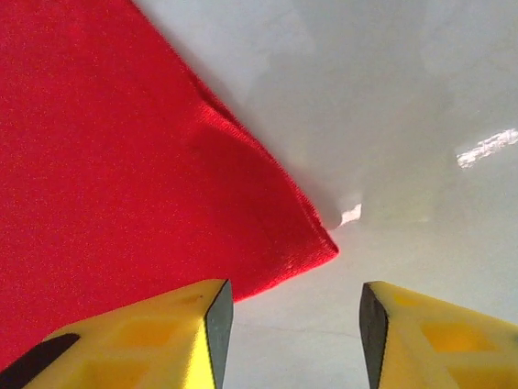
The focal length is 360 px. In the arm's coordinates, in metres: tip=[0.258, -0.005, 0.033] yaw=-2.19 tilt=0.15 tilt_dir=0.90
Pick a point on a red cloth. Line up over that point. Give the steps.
Red cloth: pixel (139, 194)
Going straight down, the gripper lands at: (306, 249)
Error right in the picture ≈ -0.054 m
Error up in the picture ≈ 0.014 m
Picture right, in the arm's axes = (cos(yaw), sin(yaw)) = (cos(-2.19), sin(-2.19)) = (-0.580, -0.814)
Picture up, in the arm's axes = (-sin(yaw), cos(yaw)) = (0.814, -0.580)
Move = error right × picture right + error up × picture up = -0.054 × (-0.580, -0.814) + 0.014 × (0.814, -0.580) = (0.043, 0.036) m
New position = tip + move = (0.258, -0.005) + (0.043, 0.036) = (0.301, 0.031) m
Distance to move = √(0.043² + 0.036²) = 0.056 m
Lined up already (within 0.02 m)? 0.056 ≥ 0.02, so no
